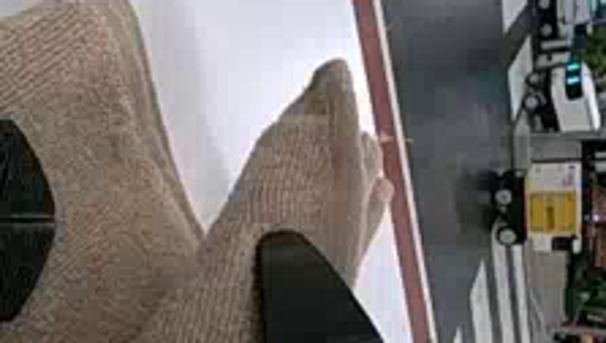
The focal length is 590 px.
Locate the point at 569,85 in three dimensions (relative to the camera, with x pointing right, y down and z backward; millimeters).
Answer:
(2983, -950, -7018)

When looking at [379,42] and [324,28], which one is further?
[379,42]

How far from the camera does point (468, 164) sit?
4.70 metres

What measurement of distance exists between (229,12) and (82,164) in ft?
0.56

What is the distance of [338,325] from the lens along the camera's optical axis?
14.7cm

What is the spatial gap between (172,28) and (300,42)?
13.8 centimetres

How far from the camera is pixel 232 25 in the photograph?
345 millimetres

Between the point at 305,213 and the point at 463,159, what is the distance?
4506 mm

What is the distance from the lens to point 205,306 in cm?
14.5

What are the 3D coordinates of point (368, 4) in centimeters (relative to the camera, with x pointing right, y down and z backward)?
(29.9, -78.5, -289.6)

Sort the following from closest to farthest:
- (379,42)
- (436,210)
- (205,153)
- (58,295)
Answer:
(58,295) → (205,153) → (379,42) → (436,210)

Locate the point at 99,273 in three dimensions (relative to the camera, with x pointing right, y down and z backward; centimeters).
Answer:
(-7.2, 3.6, -20.1)

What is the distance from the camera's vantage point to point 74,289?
19.1 centimetres

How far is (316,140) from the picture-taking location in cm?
20.2

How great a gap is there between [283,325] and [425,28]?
149.98 inches

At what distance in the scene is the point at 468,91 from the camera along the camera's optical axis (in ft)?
15.66

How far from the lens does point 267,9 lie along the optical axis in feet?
1.25

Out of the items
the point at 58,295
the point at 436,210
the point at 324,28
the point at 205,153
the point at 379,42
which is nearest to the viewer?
the point at 58,295

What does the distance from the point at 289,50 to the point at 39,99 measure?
23.6cm

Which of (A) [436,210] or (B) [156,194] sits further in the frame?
(A) [436,210]

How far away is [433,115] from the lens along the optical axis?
389.5cm

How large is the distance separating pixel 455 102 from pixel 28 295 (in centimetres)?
438.3
